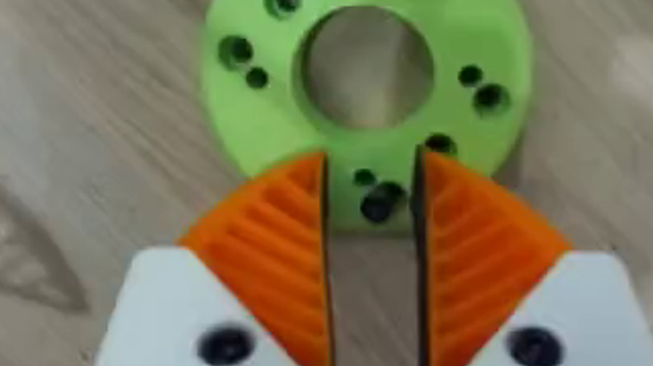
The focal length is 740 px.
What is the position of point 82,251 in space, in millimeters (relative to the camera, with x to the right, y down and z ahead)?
(-77, 21, 241)

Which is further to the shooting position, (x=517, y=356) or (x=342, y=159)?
(x=342, y=159)

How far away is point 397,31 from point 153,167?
8.5cm

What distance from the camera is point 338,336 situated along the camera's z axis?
23.9cm

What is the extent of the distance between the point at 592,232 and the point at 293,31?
107mm

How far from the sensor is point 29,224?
9.46 inches

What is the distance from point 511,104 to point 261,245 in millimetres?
83

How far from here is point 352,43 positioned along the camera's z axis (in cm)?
21.0

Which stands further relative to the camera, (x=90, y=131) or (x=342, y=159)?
(x=90, y=131)

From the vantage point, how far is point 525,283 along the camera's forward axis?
14.6cm

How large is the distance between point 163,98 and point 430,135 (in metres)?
0.081

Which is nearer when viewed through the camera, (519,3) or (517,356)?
(517,356)

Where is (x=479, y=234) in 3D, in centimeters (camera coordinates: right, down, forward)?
(3.3, 1.1, 16.2)

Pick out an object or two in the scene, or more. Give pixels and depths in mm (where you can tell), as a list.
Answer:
- small dark screw [379,202]: 201 mm
- bright green ring [363,59]

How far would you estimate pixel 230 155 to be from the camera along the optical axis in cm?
22.6

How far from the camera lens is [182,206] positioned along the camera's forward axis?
23.3cm

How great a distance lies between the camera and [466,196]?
170mm

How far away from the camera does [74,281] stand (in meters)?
0.244
